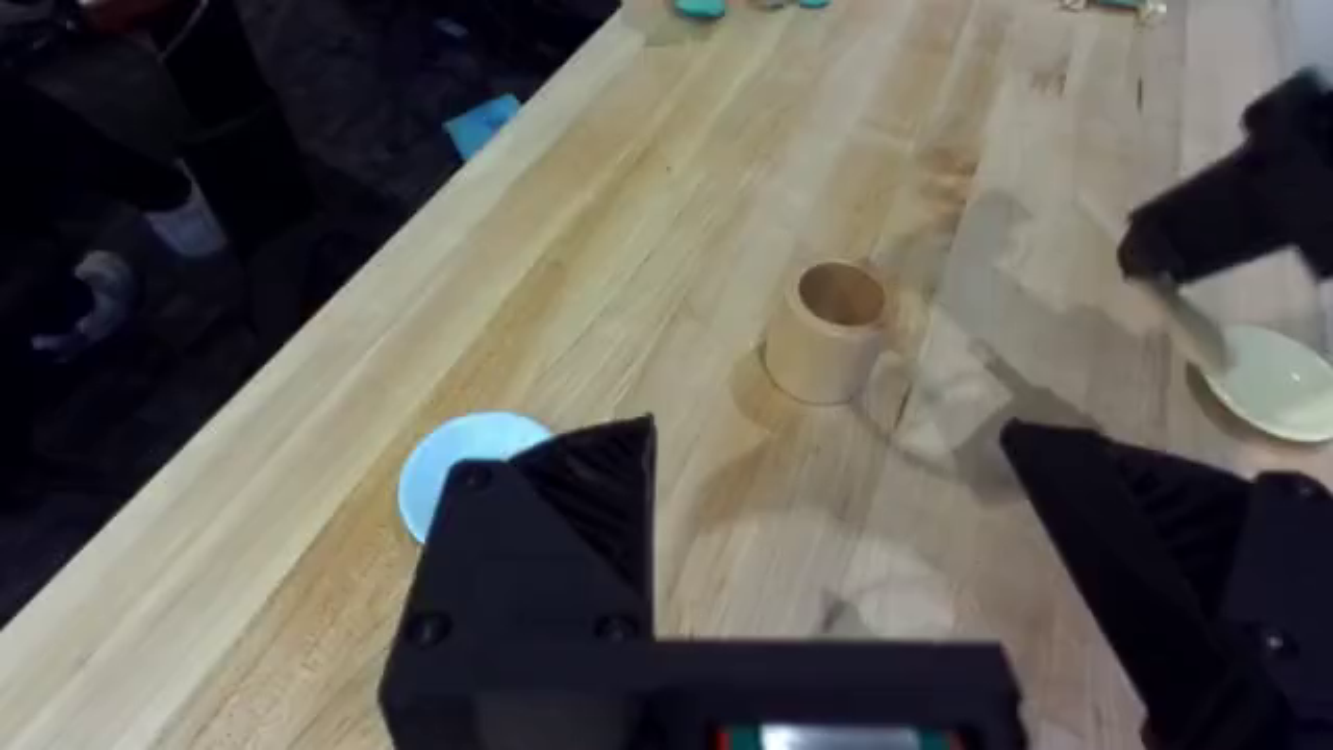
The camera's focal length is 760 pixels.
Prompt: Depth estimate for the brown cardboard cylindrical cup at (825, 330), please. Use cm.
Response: Around 36.7 cm.

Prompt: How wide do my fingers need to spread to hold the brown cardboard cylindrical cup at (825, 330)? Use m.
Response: Around 0.053 m.

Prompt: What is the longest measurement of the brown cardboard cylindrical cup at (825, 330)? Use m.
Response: Around 0.076 m.

